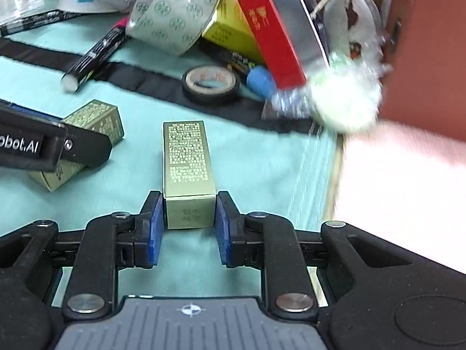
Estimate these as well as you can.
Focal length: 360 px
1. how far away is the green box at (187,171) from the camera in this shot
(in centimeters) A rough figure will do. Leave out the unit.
15
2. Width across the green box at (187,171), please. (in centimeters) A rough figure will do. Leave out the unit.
2
